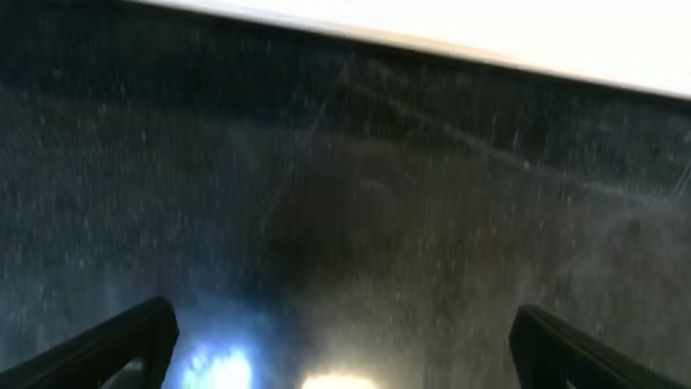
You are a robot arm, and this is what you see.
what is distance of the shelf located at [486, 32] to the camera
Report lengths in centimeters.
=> Looks like 17.2 cm.
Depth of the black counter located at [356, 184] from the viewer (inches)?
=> It's roughly 9.4 in from the lens.
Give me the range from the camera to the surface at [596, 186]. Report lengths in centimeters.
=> The depth is 26.4 cm.
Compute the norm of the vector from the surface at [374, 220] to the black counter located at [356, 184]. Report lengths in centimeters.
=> Looks like 2.7 cm.
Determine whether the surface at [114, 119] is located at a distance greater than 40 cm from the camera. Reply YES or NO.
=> NO.
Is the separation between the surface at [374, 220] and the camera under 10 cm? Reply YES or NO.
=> NO.
